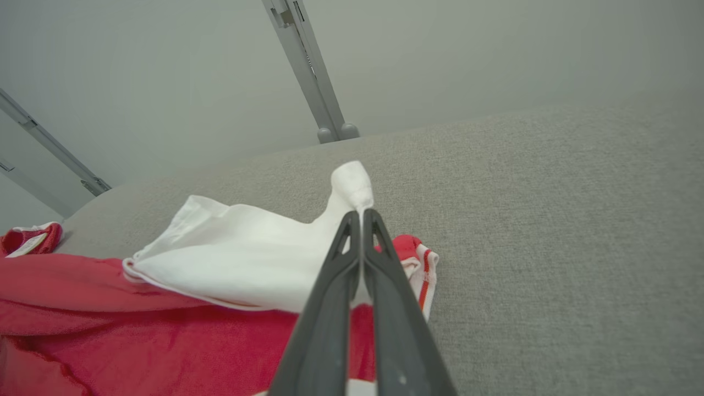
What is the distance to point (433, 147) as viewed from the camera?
289mm

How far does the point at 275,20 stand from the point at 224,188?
0.384 metres

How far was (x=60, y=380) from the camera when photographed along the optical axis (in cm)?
19.4

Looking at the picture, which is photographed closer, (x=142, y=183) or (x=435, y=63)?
(x=142, y=183)

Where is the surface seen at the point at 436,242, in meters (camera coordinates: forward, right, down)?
(0.194, 0.061, 0.034)

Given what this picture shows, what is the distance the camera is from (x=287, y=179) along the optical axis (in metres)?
0.320

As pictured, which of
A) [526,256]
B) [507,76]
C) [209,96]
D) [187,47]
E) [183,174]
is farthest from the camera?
[209,96]

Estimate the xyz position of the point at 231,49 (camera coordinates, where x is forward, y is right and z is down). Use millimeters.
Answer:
(586, -265, -323)

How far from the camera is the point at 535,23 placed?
0.452 m

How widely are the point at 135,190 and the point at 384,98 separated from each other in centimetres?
50.9

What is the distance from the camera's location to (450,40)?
49.7cm

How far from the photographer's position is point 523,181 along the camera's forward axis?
0.702ft

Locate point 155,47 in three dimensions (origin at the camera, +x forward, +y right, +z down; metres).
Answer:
(0.614, -0.460, -0.347)

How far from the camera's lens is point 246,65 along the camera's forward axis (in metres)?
0.607

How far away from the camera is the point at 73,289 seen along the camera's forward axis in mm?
193

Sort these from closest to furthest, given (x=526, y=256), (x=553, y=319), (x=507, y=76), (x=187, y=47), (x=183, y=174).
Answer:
(x=553, y=319) → (x=526, y=256) → (x=183, y=174) → (x=507, y=76) → (x=187, y=47)

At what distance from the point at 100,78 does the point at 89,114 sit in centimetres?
17.6

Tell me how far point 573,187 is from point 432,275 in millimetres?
130

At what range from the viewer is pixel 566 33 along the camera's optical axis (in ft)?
1.483

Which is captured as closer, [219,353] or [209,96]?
[219,353]

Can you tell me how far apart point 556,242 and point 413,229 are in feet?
0.303

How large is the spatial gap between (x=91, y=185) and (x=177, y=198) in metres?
1.048

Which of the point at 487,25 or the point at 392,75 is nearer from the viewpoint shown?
the point at 487,25
